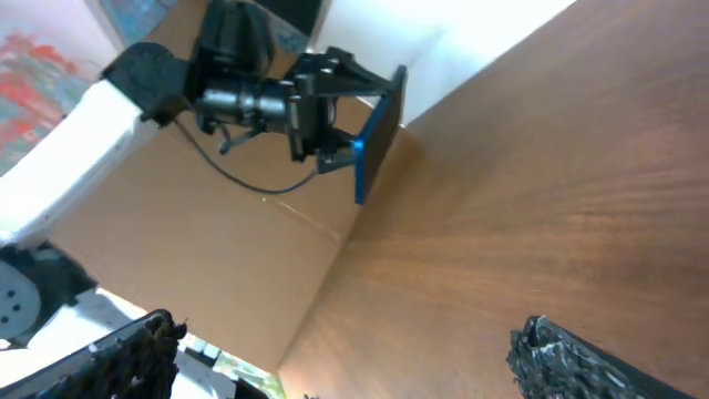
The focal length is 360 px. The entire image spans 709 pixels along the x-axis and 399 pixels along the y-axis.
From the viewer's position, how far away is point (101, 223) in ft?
2.92

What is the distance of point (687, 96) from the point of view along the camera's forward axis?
11.46 inches

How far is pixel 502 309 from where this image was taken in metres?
0.35

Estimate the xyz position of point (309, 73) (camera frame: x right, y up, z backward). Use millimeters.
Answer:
(-38, 113, -324)

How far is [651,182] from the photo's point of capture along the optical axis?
0.911ft

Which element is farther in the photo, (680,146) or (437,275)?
(437,275)

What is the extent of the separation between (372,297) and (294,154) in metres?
0.35

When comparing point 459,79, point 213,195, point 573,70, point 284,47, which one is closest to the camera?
point 573,70

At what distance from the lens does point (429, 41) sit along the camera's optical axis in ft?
2.58

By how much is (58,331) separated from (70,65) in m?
2.75

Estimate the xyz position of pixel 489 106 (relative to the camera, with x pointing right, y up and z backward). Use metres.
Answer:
(0.245, 0.163, -0.638)

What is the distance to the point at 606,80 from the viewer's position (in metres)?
0.39

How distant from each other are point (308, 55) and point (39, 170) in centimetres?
27.9

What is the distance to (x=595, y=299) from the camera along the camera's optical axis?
0.874 feet

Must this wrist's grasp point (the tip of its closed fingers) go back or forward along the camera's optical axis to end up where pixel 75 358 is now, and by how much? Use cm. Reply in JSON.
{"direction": "back", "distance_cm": 2.9}

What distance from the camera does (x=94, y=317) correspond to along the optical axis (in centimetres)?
35.6

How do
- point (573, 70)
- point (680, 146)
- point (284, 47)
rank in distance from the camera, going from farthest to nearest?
point (284, 47), point (573, 70), point (680, 146)

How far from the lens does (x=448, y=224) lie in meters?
0.54

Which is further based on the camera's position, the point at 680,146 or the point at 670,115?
the point at 670,115

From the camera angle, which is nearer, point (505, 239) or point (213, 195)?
point (505, 239)

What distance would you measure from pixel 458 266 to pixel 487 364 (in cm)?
14.5

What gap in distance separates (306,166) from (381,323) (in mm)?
600

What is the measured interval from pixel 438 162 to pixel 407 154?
0.24 m

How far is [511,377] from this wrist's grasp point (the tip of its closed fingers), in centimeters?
26.4

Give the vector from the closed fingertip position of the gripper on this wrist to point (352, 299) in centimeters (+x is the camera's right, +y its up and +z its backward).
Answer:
(0.3, -16.9, -63.0)

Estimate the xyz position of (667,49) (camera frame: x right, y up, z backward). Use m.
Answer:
(0.301, 0.142, -0.339)

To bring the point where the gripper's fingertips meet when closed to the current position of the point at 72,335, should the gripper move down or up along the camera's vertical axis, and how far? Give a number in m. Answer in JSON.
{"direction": "down", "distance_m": 0.097}
